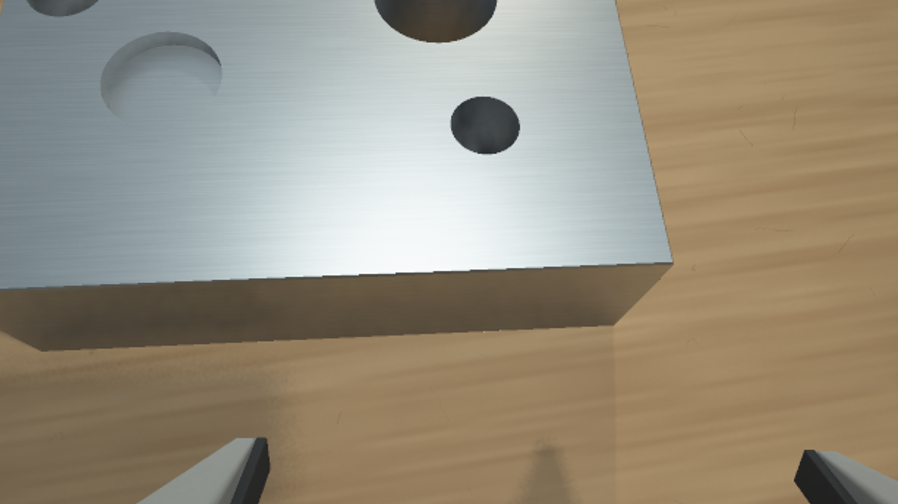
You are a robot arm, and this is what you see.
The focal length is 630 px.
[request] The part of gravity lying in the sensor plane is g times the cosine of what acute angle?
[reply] 65 deg
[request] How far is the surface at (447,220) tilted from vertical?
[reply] 90 deg
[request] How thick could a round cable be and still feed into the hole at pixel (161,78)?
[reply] 3.0 cm
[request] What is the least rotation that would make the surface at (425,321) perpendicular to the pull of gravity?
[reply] 90 deg
